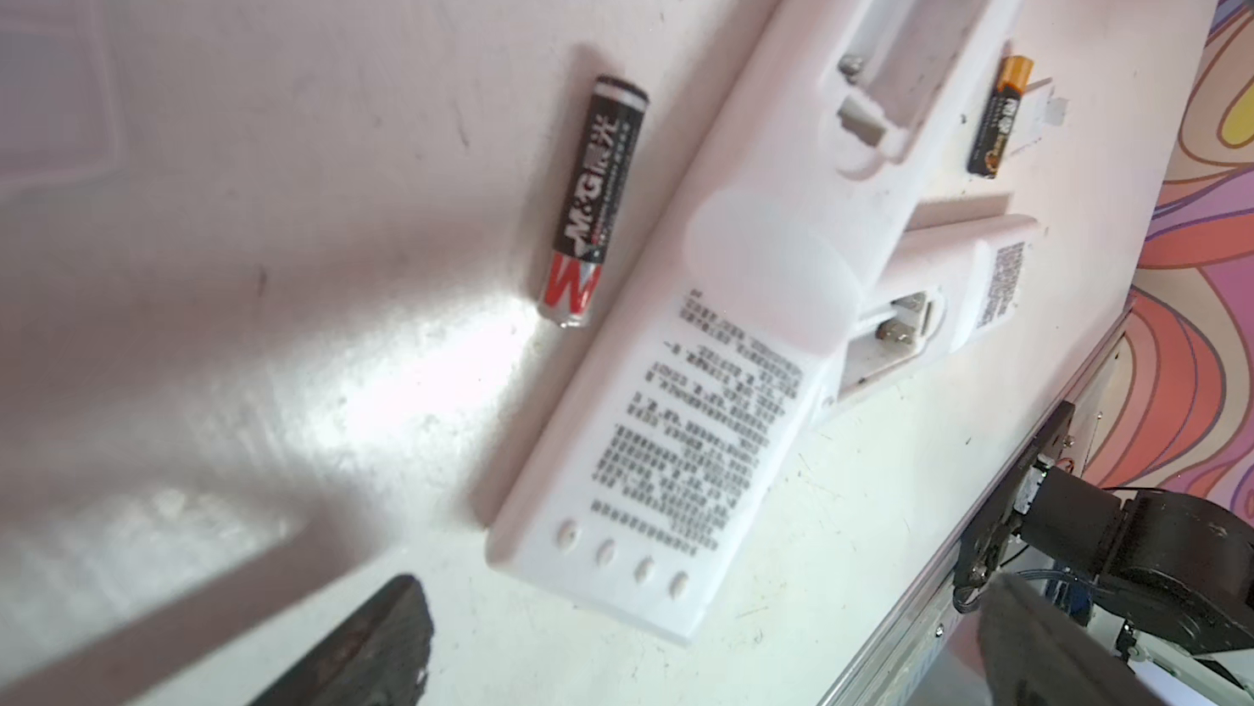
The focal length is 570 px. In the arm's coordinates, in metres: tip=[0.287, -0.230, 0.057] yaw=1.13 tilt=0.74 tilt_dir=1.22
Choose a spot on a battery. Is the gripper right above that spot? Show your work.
Battery: at (617, 108)
Going straight down, the gripper lands at: (610, 527)
Error right in the picture ≈ 0.013 m
Error up in the picture ≈ 0.073 m
Picture right, in the arm's axes = (cos(yaw), sin(yaw)) = (cos(1.13), sin(1.13)) = (0.427, 0.904)
Picture up, in the arm's axes = (-sin(yaw), cos(yaw)) = (-0.904, 0.427)
Move = error right × picture right + error up × picture up = 0.013 × (0.427, 0.904) + 0.073 × (-0.904, 0.427) = (-0.060, 0.043) m
New position = tip + move = (0.287, -0.230) + (-0.060, 0.043) = (0.227, -0.187) m
Length of the move = √((-0.060)² + 0.043²) = 0.074 m
Lined up (within 0.02 m)? 0.074 ≥ 0.02, so no
